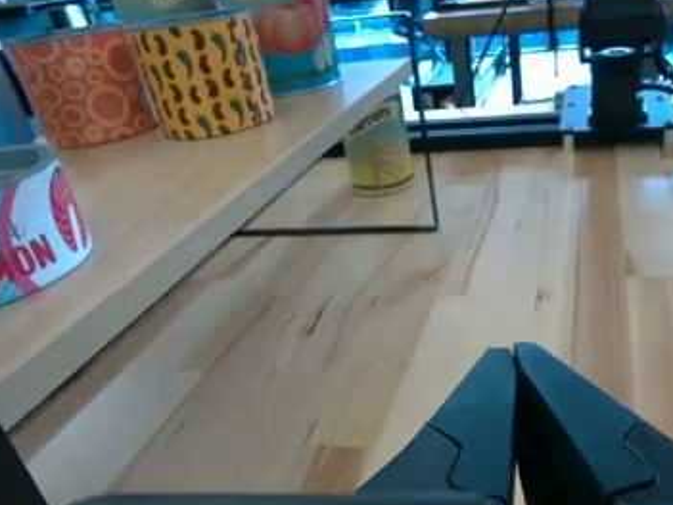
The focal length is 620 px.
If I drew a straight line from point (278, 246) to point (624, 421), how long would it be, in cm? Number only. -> 50.6
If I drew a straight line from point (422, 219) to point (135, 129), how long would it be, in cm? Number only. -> 26.6
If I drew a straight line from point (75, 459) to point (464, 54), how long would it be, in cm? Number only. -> 181.9
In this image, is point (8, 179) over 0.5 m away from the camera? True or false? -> false
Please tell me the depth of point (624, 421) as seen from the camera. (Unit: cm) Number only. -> 7.0
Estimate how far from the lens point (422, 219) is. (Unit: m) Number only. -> 0.561
